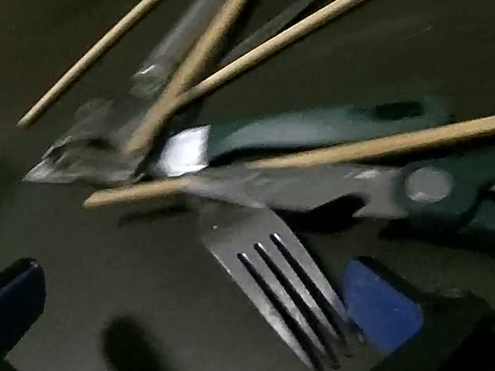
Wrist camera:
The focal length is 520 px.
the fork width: 26 mm.
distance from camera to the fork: 180 mm.
